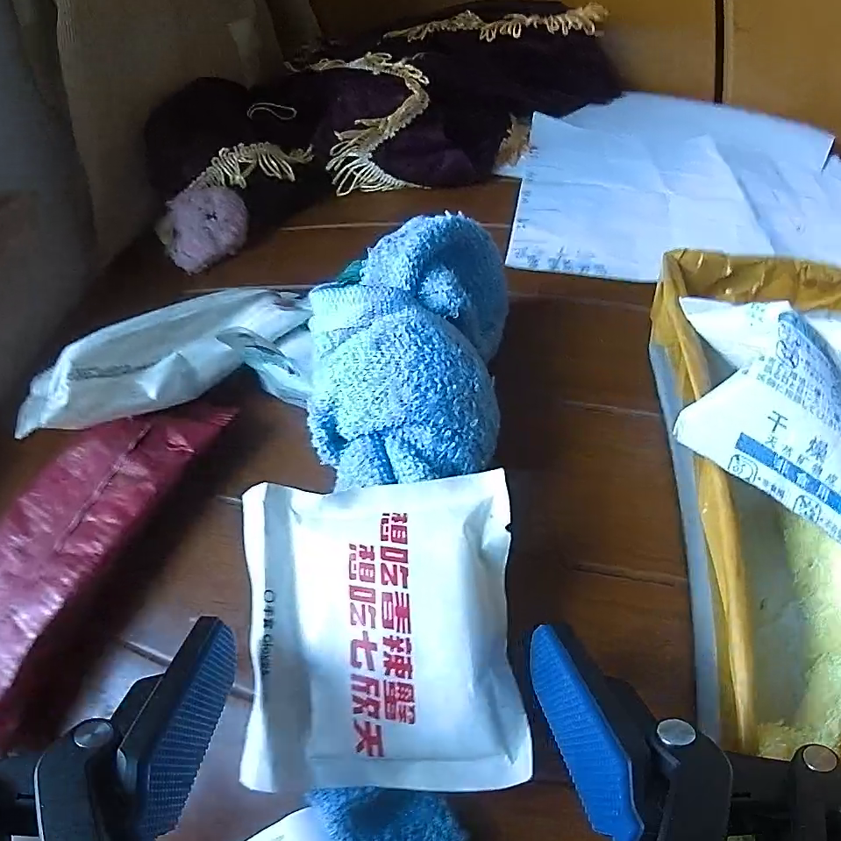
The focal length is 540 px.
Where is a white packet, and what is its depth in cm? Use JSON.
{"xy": [383, 627], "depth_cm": 12.1}
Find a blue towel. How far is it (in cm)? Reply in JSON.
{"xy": [409, 373], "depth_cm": 14.0}
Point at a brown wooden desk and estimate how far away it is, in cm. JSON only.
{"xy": [594, 443], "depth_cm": 17.6}
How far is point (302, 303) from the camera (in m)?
0.212
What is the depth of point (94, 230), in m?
0.329
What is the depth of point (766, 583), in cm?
12.9
